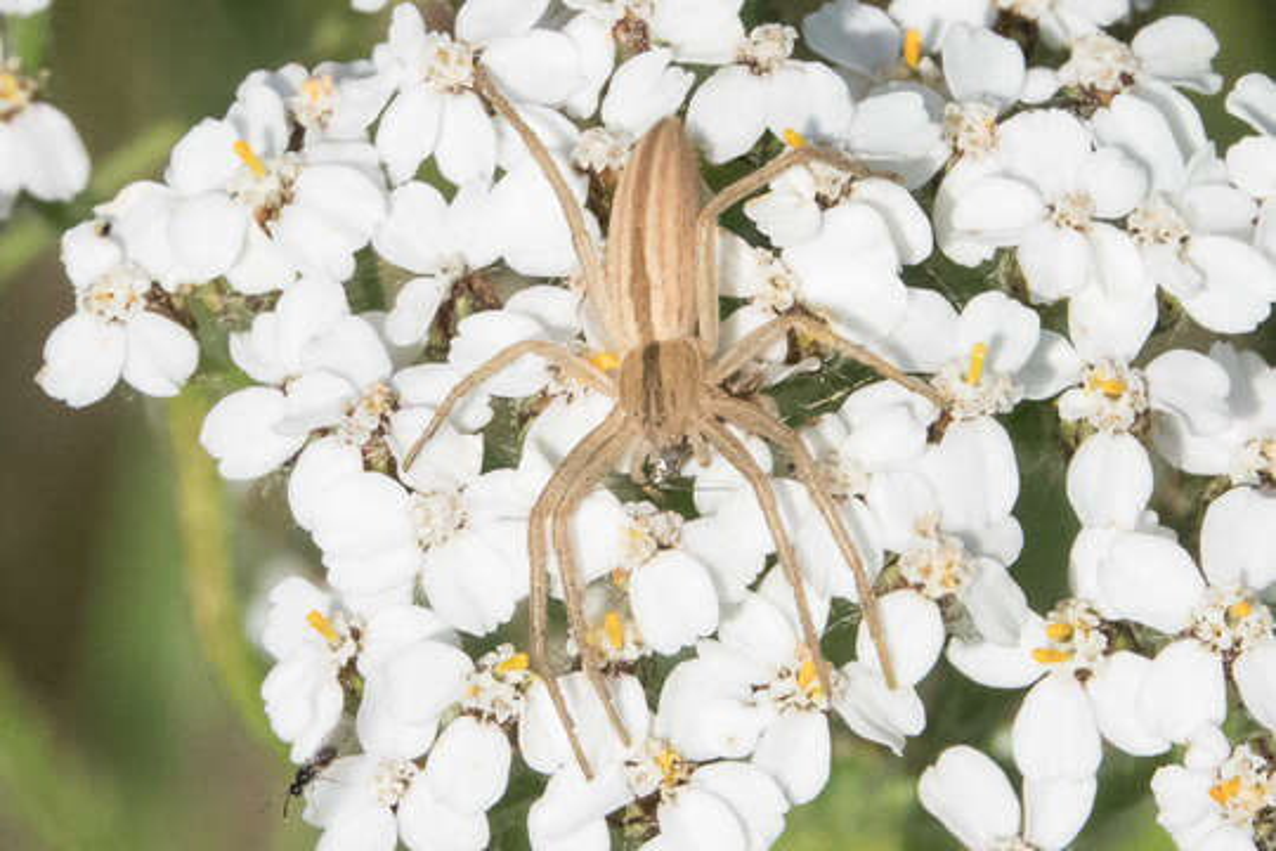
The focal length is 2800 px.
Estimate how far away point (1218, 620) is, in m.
0.08
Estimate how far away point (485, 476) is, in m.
0.08
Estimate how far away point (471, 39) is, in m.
0.09
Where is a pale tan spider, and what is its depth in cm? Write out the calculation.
Pixel: (665, 377)
Edges: (627, 741), (655, 126)
Size in pixels = √((655 − 627)² + (741 − 126)²) = 616 px
True size ≈ 1.7 cm
Depth = focal length × true size ÷ size in pixels = 2800 × 1.7 ÷ 616 = 7.7 cm
